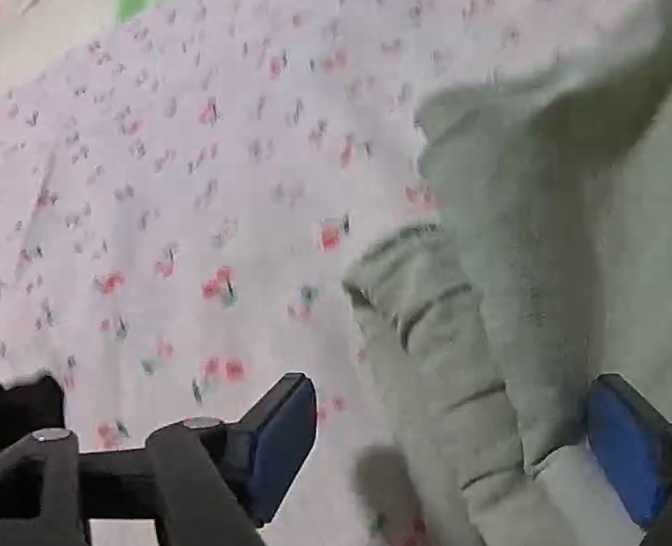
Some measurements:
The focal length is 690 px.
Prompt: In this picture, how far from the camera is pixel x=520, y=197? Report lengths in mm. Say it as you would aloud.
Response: one hundred fifty-five millimetres

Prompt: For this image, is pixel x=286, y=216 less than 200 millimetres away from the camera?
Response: no

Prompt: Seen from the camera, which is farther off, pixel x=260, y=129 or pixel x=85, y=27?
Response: pixel x=85, y=27

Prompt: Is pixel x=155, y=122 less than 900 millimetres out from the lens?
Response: yes

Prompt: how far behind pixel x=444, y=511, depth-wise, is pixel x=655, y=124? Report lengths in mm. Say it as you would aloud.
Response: twenty-two millimetres

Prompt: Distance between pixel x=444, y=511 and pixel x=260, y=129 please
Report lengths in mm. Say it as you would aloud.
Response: two hundred nineteen millimetres

